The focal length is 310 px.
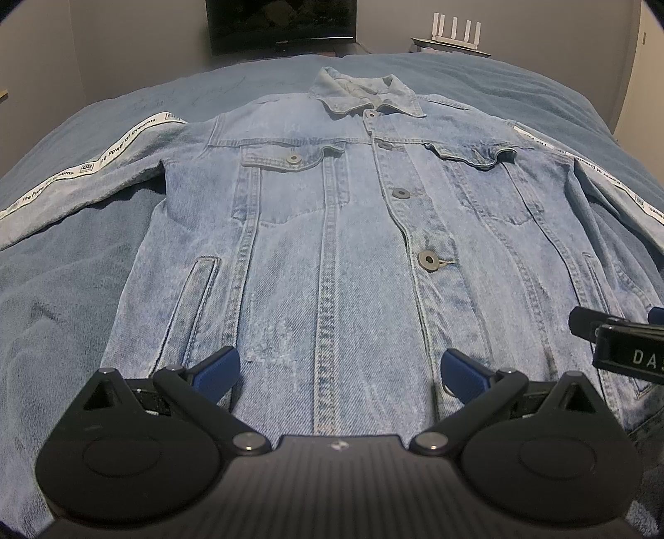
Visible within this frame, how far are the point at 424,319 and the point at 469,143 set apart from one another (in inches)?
12.60

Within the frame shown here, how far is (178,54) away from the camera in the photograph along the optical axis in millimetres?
1342

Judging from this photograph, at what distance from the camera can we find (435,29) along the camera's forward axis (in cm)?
130.2

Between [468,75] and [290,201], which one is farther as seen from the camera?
[468,75]

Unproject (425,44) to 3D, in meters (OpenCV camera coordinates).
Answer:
(0.530, -1.310, 1.332)

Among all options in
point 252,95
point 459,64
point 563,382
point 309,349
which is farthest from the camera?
point 459,64

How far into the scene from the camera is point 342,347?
0.584 ft

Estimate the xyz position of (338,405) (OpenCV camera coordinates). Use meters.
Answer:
(0.003, 0.072, 0.155)

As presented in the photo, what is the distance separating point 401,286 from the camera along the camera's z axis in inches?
8.35

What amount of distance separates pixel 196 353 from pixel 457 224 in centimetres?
23.9

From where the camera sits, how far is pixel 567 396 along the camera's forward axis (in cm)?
6.8

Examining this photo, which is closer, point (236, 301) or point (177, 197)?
point (236, 301)

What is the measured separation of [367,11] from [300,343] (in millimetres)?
1883

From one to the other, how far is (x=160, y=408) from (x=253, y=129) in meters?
0.38

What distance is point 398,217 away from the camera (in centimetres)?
26.8

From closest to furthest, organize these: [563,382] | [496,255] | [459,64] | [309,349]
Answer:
[563,382]
[309,349]
[496,255]
[459,64]

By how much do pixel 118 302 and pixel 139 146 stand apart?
263 millimetres

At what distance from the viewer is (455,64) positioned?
2.256 ft

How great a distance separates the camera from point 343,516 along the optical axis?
38 mm

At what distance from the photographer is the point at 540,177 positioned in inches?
12.65

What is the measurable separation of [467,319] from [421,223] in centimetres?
10.3

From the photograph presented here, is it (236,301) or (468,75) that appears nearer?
(236,301)

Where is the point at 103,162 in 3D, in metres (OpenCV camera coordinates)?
(-0.358, -0.171, 0.352)
